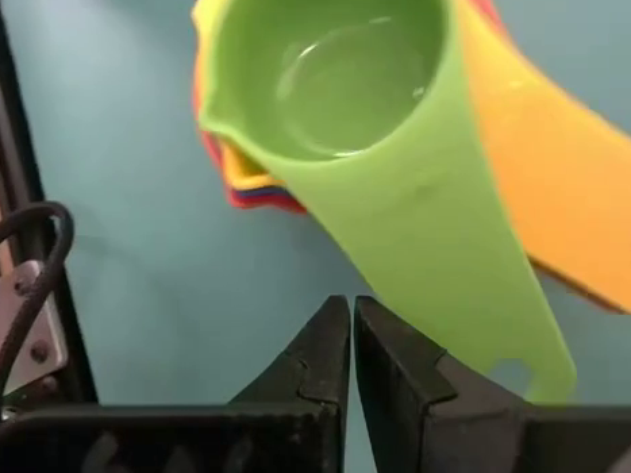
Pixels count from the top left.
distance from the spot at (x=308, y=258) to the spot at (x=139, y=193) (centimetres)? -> about 8.8 centimetres
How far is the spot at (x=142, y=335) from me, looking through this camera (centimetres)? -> about 19.2 centimetres
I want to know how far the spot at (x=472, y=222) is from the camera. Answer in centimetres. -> about 9.4 centimetres
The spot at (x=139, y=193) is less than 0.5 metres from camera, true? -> yes
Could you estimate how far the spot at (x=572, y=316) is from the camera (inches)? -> about 5.6 inches
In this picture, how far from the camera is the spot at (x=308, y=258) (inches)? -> about 6.8 inches
